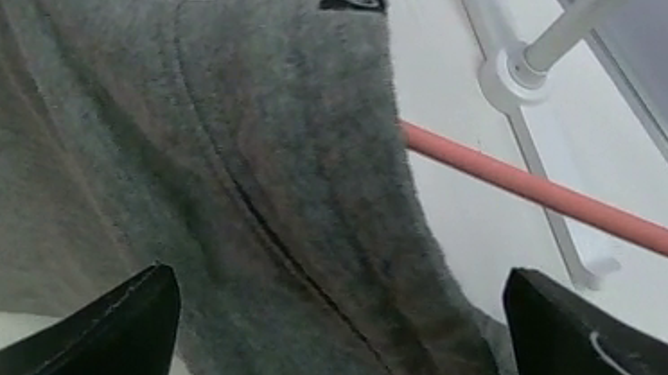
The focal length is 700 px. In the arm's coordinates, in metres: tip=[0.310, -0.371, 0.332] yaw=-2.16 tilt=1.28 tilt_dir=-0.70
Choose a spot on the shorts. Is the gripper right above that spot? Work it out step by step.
Shorts: at (245, 212)
Spot straight below the gripper: (345, 290)
Offset right in the picture ≈ -0.022 m
Offset up in the picture ≈ 0.014 m
Picture right, in the arm's axes = (cos(yaw), sin(yaw)) = (cos(-2.16), sin(-2.16)) = (-0.556, -0.831)
Picture up, in the arm's axes = (-sin(yaw), cos(yaw)) = (0.831, -0.556)
Move = offset right × picture right + offset up × picture up = -0.022 × (-0.556, -0.831) + 0.014 × (0.831, -0.556) = (0.024, 0.010) m
Target = tip + move = (0.310, -0.371) + (0.024, 0.010) = (0.334, -0.361) m
Length of the move = √(0.024² + 0.010²) = 0.026 m
Lined up (within 0.02 m)? 0.026 ≥ 0.02, so no
